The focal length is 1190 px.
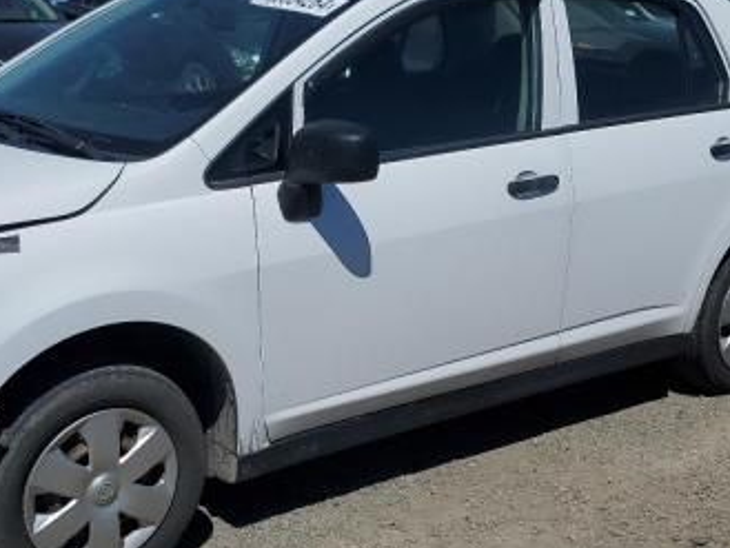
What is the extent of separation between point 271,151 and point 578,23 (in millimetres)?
1404

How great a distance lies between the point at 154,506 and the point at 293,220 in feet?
2.92

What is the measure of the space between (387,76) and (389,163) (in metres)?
0.28

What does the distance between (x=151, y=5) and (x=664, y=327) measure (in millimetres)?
2235

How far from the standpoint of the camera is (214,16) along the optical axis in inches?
154

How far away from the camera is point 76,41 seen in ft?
13.9

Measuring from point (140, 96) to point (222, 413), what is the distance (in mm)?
1042

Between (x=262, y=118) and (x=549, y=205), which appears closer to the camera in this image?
(x=262, y=118)

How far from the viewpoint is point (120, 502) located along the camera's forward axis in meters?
3.19

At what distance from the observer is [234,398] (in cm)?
337

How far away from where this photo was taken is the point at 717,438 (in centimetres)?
470

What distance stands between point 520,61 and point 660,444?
156 centimetres

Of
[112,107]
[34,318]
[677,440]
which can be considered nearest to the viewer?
[34,318]

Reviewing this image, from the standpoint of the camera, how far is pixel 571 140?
412 cm

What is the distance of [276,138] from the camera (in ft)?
11.2

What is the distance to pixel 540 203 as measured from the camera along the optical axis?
398 cm

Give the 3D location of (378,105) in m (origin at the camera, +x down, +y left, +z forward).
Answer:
(-0.52, -0.04, 3.69)

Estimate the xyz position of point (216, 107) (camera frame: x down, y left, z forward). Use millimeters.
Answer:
(-474, 423, 3381)

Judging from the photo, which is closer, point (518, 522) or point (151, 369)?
point (151, 369)

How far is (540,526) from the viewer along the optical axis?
3.91 meters

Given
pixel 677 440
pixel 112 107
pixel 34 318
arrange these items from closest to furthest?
1. pixel 34 318
2. pixel 112 107
3. pixel 677 440

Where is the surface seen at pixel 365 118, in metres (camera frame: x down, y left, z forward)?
(-0.47, 0.00, 3.65)
